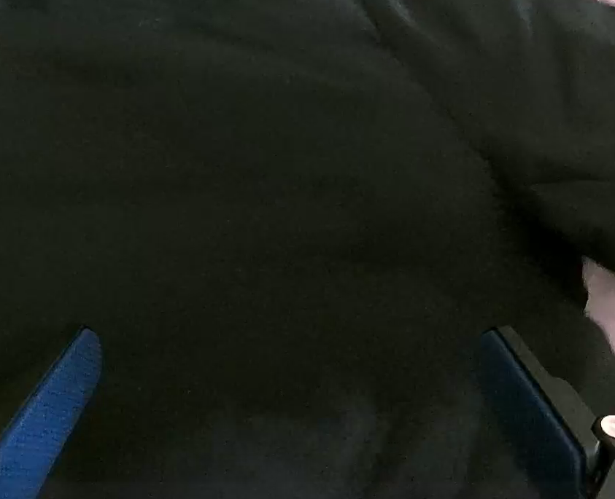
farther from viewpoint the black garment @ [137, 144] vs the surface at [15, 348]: The black garment @ [137, 144].
